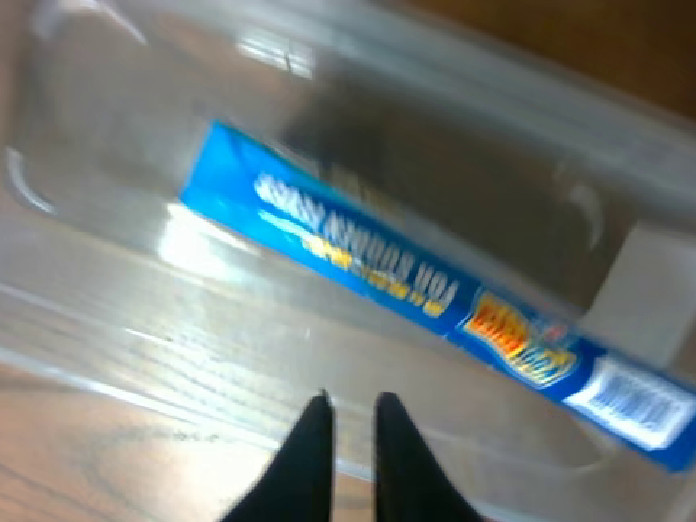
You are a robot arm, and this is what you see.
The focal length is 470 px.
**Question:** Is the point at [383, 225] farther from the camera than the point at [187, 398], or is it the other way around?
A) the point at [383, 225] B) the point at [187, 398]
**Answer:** B

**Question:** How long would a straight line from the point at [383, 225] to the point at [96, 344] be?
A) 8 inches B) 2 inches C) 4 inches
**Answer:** A

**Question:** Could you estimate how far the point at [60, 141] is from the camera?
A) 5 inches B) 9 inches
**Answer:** B

